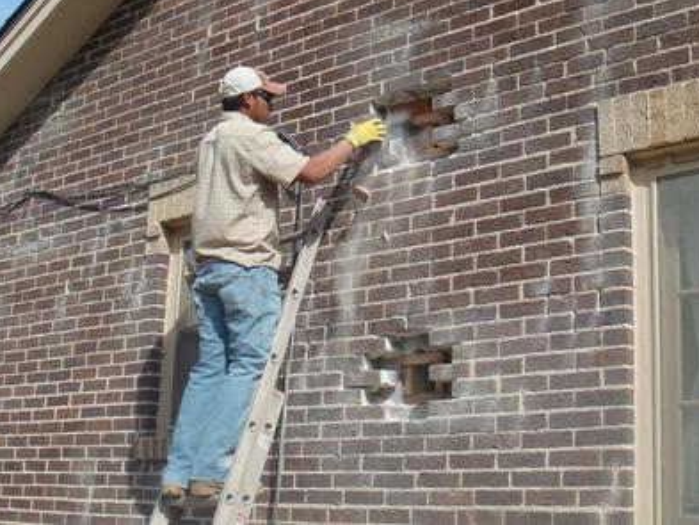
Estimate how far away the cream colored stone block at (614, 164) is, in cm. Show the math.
Edges: (598, 166), (627, 166)
Real size ~ 12.3 cm
Size in pixels = 627 - 598 = 29 px
Focal length ~ 1300 px
Distance = focal length * real size / size in pixels = 1300 * 12.3 / 29 = 551.4 cm
